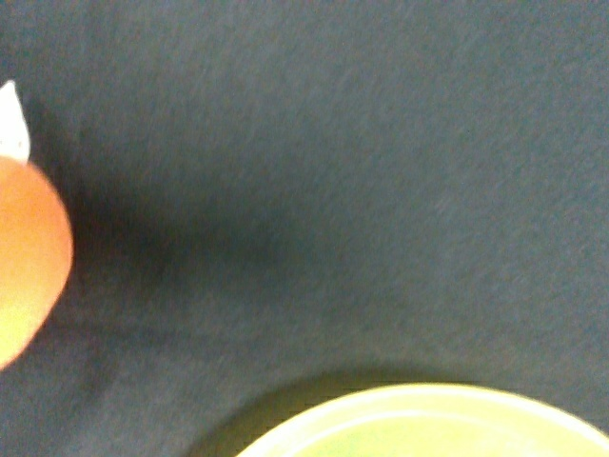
i need the depth for the surface at (205, 260)
20.1 cm

i need the depth for the surface at (550, 201)
19.7 cm

i need the depth for the surface at (295, 440)
18.9 cm

